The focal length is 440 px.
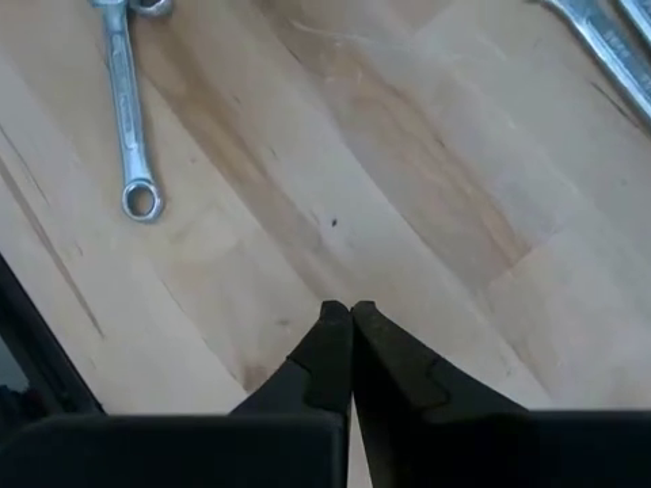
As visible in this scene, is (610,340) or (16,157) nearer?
(610,340)

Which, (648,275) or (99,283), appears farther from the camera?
(99,283)

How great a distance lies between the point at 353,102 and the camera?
16.6cm

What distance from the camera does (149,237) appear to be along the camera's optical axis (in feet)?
0.57

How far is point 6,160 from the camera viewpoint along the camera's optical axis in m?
0.18

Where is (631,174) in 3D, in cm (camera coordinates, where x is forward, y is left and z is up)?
(15.3, -10.4, 2.4)

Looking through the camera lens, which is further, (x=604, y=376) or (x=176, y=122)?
(x=176, y=122)

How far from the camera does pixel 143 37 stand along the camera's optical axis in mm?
178

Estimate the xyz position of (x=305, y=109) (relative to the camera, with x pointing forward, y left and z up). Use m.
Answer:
(0.168, 0.008, 0.052)

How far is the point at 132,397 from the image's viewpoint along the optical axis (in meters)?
0.17

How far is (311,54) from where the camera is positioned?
0.17 metres

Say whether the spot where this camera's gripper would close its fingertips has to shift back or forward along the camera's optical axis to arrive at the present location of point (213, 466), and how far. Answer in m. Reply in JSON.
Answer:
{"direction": "back", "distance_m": 0.074}

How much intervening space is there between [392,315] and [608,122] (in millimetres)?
100

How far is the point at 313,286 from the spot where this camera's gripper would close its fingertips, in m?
0.06

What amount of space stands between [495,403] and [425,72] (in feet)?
0.44

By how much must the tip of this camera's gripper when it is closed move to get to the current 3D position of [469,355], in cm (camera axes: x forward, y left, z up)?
(4.7, -4.4, -2.0)

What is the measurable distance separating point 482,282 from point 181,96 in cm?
13.6

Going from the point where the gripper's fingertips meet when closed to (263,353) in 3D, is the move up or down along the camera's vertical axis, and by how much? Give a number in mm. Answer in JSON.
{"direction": "down", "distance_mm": 22}

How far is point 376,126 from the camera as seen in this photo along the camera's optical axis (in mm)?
164

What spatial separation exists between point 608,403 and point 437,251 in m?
0.07

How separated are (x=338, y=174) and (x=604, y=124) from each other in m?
0.09

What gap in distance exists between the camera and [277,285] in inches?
6.52

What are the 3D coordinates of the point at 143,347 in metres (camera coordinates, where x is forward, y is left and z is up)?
(0.171, 0.073, -0.041)

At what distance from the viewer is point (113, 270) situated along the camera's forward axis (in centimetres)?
17.4
